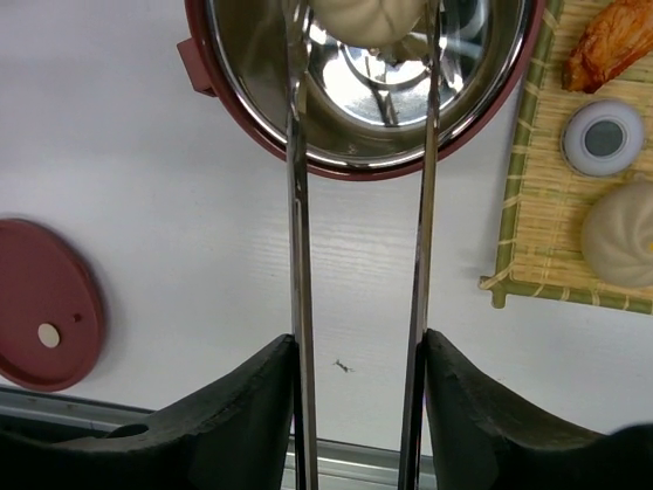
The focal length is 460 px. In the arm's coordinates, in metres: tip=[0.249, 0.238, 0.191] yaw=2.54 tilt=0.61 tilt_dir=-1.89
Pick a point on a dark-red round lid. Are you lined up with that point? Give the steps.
Dark-red round lid: pixel (50, 301)
Where the gripper would land, going straight down: (417, 242)
Gap right in the image ≈ -0.296 m
Gap up in the image ≈ -0.055 m
Image right, in the arm's axes = (cos(yaw), sin(yaw)) = (cos(2.54), sin(2.54)) = (-0.824, 0.566)
Image up, in the arm's axes = (-sin(yaw), cos(yaw)) = (-0.566, -0.824)
Move = gap right × image right + gap up × image up = -0.296 × (-0.824, 0.566) + (-0.055) × (-0.566, -0.824) = (0.275, -0.122) m
Target = tip + move = (0.249, 0.238) + (0.275, -0.122) = (0.524, 0.116) m
Length of the move = √(0.275² + (-0.122)²) = 0.301 m
Lined up (within 0.02 m)? 0.301 ≥ 0.02, so no
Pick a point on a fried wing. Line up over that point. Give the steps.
Fried wing: pixel (630, 28)
Where the gripper would land, going straight down: (417, 242)
Gap right in the image ≈ 0.104 m
Gap up in the image ≈ 0.114 m
Image right, in the arm's axes = (cos(yaw), sin(yaw)) = (cos(2.54), sin(2.54)) = (-0.824, 0.566)
Image up, in the arm's axes = (-sin(yaw), cos(yaw)) = (-0.566, -0.824)
Move = gap right × image right + gap up × image up = 0.104 × (-0.824, 0.566) + 0.114 × (-0.566, -0.824) = (-0.150, -0.035) m
Target = tip + move = (0.249, 0.238) + (-0.150, -0.035) = (0.099, 0.203) m
Length of the move = √((-0.150)² + (-0.035)²) = 0.154 m
Already lined up (within 0.02 m)? 0.154 ≥ 0.02, so no
